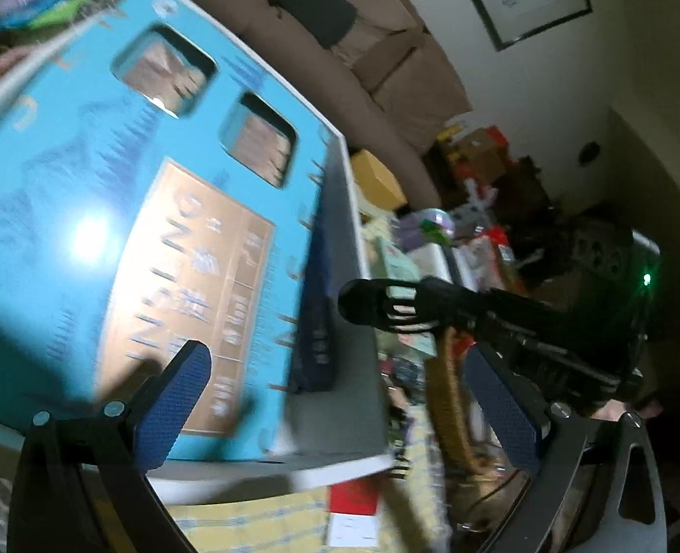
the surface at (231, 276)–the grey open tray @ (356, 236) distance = 6.1 inches
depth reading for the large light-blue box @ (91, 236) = 4.4 inches
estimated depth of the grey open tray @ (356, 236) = 12.0 inches
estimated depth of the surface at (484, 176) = 84.9 inches
